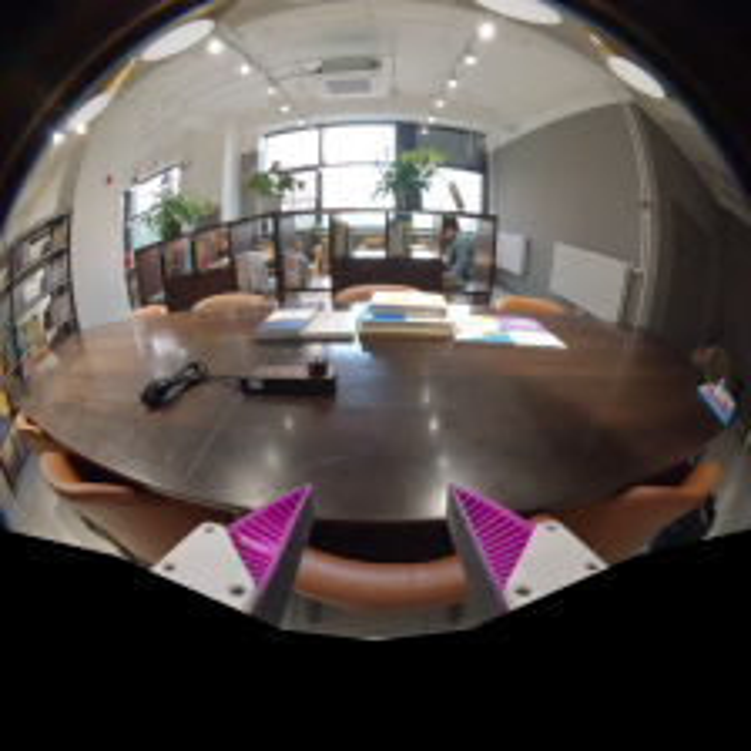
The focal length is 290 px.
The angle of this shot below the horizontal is 30 degrees.
